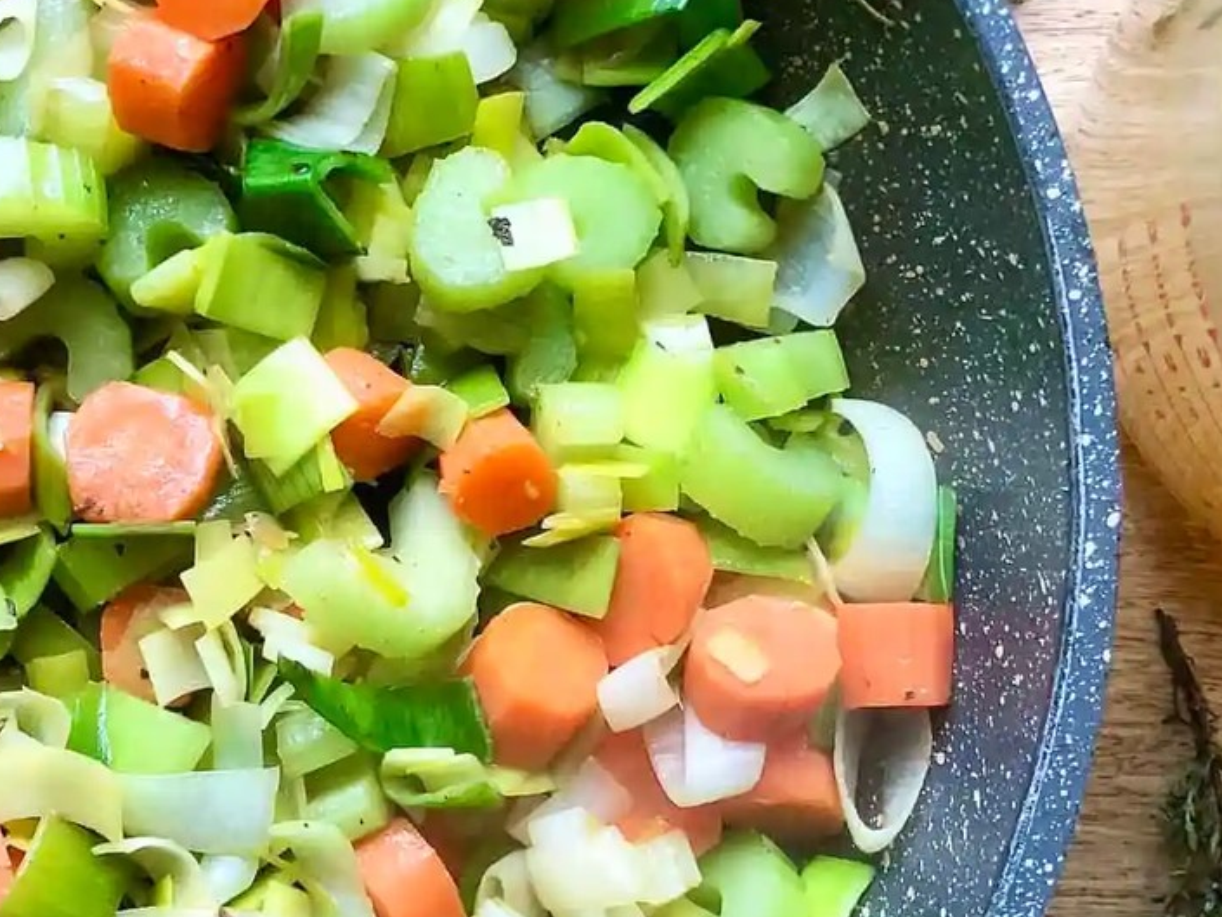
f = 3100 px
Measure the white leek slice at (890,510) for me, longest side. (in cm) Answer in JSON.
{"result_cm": 2.8}

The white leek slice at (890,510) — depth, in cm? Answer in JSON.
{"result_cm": 44.5}

